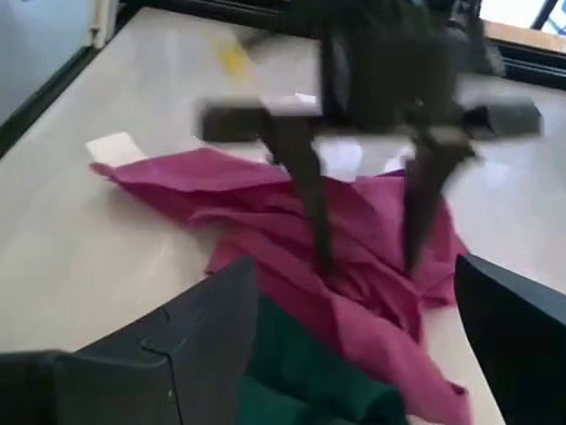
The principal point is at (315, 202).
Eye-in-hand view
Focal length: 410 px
Starting at the gripper's fingertips, how far do you go along each camera axis (x right, y down, z forward) to get to the white tag? Answer in inches as x, y, z.
[-7.1, -2.6, 8.5]

